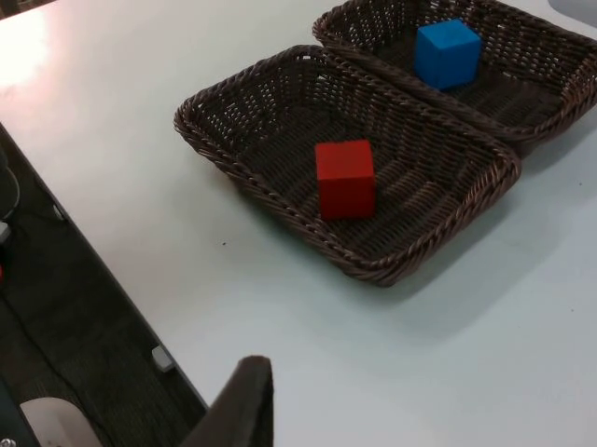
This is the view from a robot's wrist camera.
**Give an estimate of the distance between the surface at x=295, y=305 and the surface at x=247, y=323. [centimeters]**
Looks like 4.1 cm.

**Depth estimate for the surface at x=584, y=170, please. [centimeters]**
The camera is 55.8 cm from the surface at x=584, y=170.

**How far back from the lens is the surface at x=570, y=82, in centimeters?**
Estimated at 60.4 cm.

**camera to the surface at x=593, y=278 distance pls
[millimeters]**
Its depth is about 471 mm.

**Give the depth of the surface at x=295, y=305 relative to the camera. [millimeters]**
Roughly 467 mm from the viewpoint.

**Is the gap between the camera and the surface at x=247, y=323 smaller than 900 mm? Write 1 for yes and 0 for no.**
1

